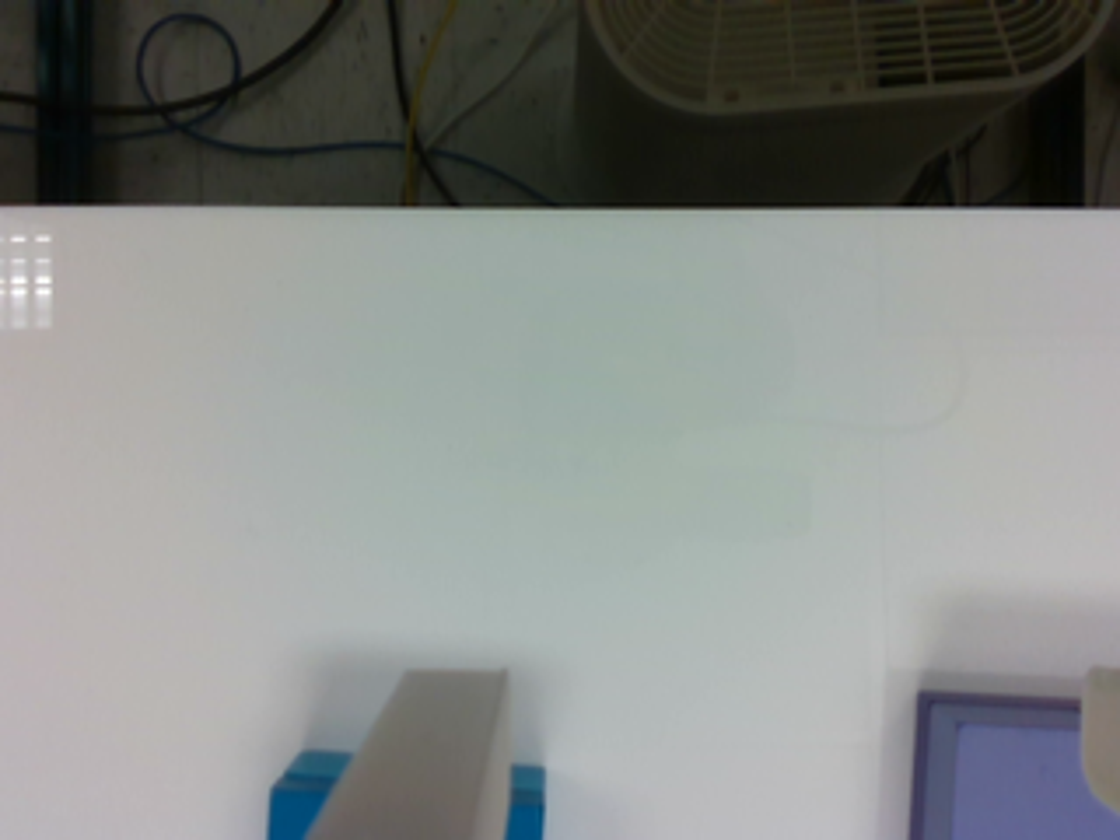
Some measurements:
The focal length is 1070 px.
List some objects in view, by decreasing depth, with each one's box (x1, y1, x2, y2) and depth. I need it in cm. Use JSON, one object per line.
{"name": "black cable", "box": [385, 0, 458, 206], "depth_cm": 116.6}
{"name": "black cable", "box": [0, 0, 343, 119], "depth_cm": 115.8}
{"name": "beige plastic bin", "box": [574, 0, 1113, 206], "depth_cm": 77.9}
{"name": "blue box", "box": [270, 749, 546, 840], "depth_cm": 26.7}

